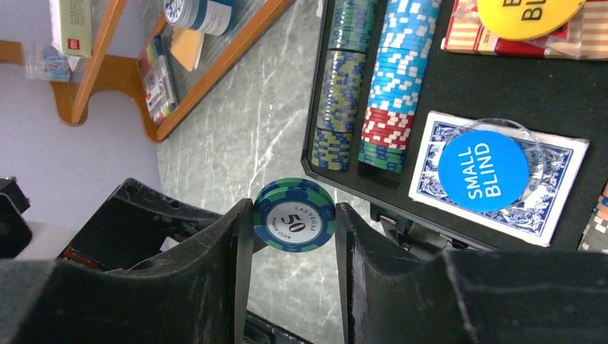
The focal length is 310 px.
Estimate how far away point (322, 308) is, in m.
0.399
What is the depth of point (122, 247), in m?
0.213
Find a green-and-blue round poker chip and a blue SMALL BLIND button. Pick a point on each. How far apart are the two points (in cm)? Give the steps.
Green-and-blue round poker chip: at (294, 211), depth ≈ 14.7 cm
Blue SMALL BLIND button: at (484, 168), depth ≈ 18.5 cm
Offset across the image ≈ 11.4 cm
Depth offset = 18.5 - 14.7 = 3.8 cm
Total distance = √(offset across the image² + depth offset²) = √(11.4² + 3.8²) = 12.0 cm
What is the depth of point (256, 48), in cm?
42.6
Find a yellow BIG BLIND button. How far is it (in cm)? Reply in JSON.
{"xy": [518, 19], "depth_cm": 16.4}
